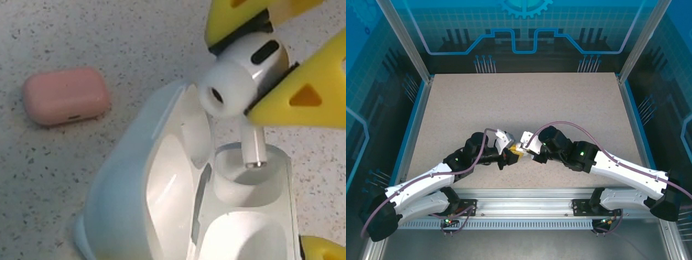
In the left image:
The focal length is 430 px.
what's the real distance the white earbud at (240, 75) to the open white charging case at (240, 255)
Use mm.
Roughly 35 millimeters.
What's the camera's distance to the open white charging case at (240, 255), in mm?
Roughly 78 millimeters.
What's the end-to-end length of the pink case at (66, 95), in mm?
Roughly 59 millimeters.
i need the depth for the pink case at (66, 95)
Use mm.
Roughly 315 millimeters.
